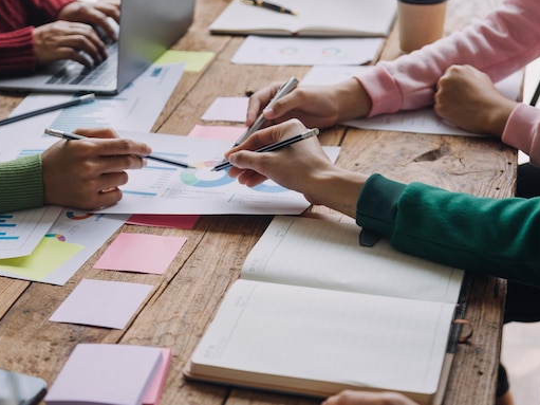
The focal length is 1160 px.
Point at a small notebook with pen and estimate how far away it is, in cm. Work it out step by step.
Pixel: (309, 13)
Endpoints: (211, 23), (395, 13)
Size in the image = √((395 - 211)² + (23 - 13)²) = 184 px
Physical size ≈ 24.3 cm
Depth = focal length · physical size / size in the image = 1160 · 24.3 / 184 = 153.2 cm
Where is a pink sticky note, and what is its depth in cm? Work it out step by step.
Pixel: (101, 304)
Endpoints: (53, 312), (148, 294)
Size in the image = √((148 - 53)² + (312 - 294)²) = 97 px
Physical size ≈ 8.2 cm
Depth = focal length · physical size / size in the image = 1160 · 8.2 / 97 = 98.1 cm
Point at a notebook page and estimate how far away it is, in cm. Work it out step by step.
Pixel: (324, 339)
Endpoints: (204, 335), (445, 344)
Size in the image = √((445 - 204)² + (344 - 335)²) = 241 px
Physical size ≈ 18.8 cm
Depth = focal length · physical size / size in the image = 1160 · 18.8 / 241 = 90.5 cm
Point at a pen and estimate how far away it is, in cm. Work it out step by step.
Pixel: (82, 136)
Endpoints: (43, 130), (191, 167)
Size in the image = √((191 - 43)² + (167 - 130)²) = 153 px
Physical size ≈ 14.9 cm
Depth = focal length · physical size / size in the image = 1160 · 14.9 / 153 = 113.0 cm
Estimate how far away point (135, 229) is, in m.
1.076
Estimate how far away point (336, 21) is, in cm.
148.4
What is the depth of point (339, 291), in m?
0.956
